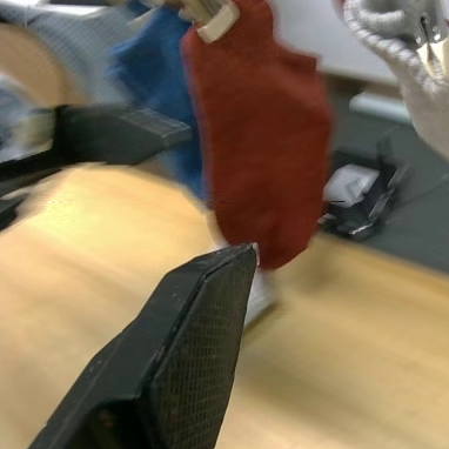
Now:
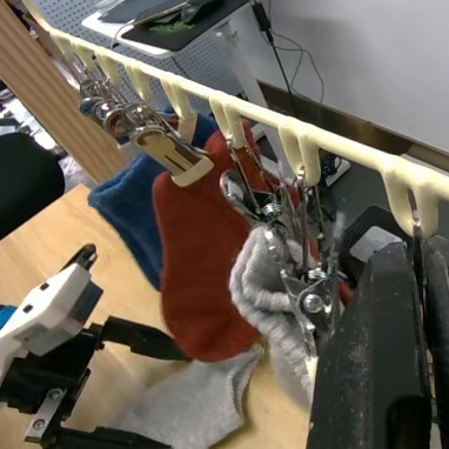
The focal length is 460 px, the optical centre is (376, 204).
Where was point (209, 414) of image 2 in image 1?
hidden
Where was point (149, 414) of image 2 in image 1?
hidden
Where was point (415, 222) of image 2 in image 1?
moved
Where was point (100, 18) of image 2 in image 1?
out of view
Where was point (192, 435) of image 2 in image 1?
hidden
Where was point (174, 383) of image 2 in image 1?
hidden
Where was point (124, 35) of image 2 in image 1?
[43, 1]
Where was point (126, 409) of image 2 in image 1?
hidden
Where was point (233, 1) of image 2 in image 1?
out of view
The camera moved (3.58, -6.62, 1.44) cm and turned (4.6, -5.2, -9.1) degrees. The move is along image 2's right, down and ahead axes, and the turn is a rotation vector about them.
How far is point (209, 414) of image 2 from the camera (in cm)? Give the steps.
Same point in image 1: hidden, so can't triangulate
Estimated depth ~ 34.6 cm
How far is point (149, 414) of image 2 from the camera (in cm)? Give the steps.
Same point in image 1: hidden, so can't triangulate
Estimated depth ~ 35.6 cm
